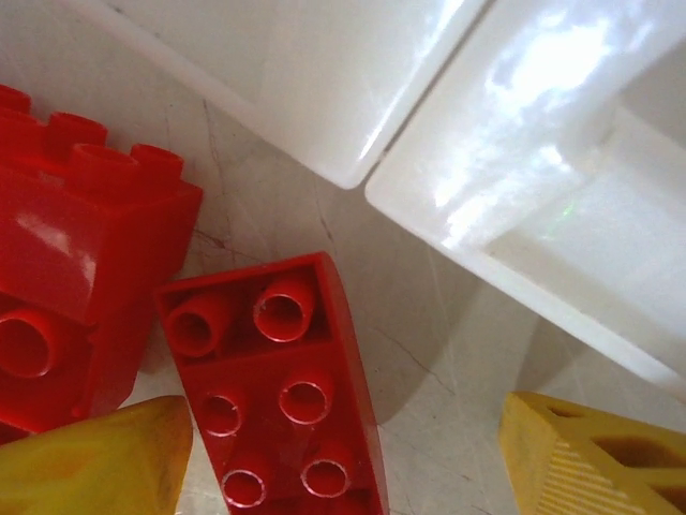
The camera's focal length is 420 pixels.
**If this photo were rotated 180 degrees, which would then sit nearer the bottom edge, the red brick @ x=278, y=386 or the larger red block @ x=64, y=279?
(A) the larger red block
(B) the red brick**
A

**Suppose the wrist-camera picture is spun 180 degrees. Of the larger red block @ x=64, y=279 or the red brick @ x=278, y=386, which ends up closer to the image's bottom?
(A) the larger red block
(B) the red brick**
A

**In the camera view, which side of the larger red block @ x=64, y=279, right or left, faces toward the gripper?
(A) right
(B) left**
A

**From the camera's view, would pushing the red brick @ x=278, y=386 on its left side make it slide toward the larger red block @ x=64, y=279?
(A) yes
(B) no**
B

